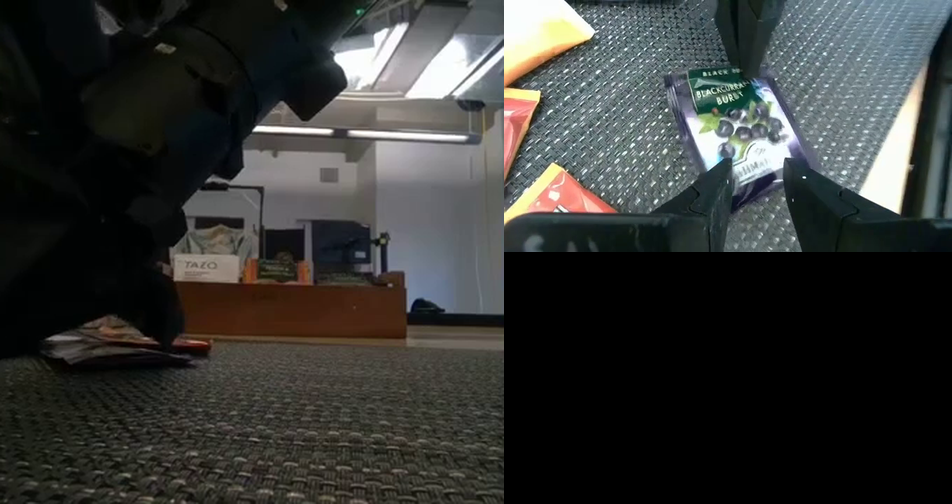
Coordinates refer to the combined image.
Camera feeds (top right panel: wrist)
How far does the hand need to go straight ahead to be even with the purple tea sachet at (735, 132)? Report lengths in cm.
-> 1.2 centimetres
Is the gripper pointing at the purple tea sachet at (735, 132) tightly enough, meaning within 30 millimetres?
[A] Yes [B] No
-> [A]
